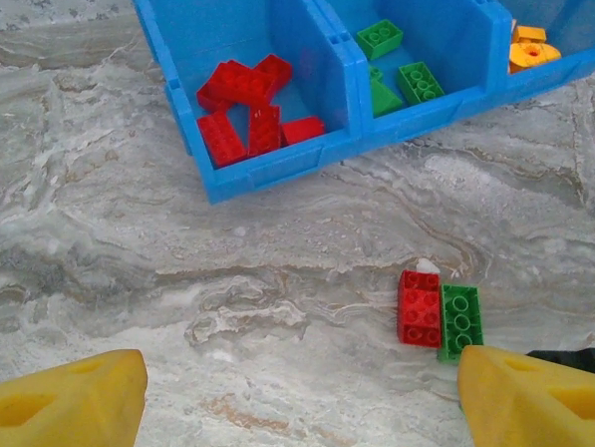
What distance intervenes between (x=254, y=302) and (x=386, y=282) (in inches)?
4.78

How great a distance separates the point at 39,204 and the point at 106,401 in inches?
15.16

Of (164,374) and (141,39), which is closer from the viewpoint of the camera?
(164,374)

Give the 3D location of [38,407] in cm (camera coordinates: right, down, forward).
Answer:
(-4.8, 3.4, 7.1)

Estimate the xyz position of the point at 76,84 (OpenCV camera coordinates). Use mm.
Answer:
(-262, -165, 457)

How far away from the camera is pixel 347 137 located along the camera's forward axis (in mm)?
362

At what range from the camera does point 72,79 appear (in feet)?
1.513

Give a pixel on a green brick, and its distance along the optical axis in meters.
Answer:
(459,320), 0.332 meters

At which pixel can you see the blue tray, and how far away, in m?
(270, 173), 0.363 m

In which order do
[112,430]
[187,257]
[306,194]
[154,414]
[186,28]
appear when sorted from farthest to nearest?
[186,28] → [306,194] → [187,257] → [154,414] → [112,430]

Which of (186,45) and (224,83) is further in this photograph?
(186,45)

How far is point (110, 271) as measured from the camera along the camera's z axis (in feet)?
1.174

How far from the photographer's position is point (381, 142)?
1.273 ft

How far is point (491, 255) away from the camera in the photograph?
37.5 cm

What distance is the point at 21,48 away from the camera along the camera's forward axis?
1.579ft

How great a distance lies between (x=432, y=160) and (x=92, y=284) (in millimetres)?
361

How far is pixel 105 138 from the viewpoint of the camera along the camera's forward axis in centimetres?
42.4

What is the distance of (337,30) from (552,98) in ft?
0.985

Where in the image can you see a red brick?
(419, 307)

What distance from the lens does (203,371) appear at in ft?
1.058
